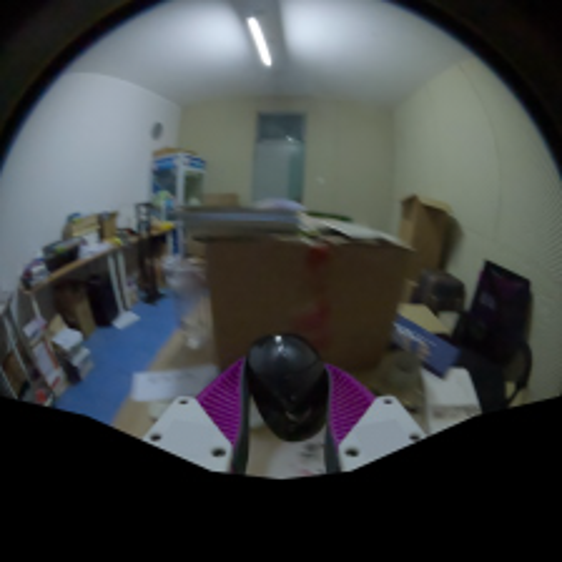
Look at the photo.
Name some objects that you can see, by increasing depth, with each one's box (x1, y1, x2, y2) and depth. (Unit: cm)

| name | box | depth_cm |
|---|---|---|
| white paper sheet | [263, 429, 326, 479] | 27.3 |
| large cardboard box | [206, 236, 411, 371] | 41.5 |
| white paper sheet | [130, 364, 218, 401] | 43.3 |
| blue box | [391, 316, 459, 376] | 49.1 |
| clear plastic bag | [163, 256, 211, 349] | 49.7 |
| large cardboard box | [399, 196, 452, 281] | 171.7 |

